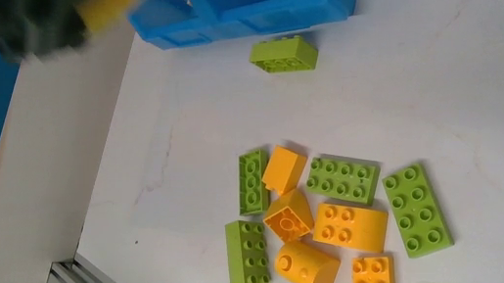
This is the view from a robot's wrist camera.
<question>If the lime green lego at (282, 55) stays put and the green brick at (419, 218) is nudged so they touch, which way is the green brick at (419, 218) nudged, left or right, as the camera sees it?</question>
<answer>left</answer>
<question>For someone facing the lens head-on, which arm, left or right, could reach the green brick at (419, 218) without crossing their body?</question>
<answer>left</answer>
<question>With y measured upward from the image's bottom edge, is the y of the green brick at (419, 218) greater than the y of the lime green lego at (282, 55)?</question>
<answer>no</answer>
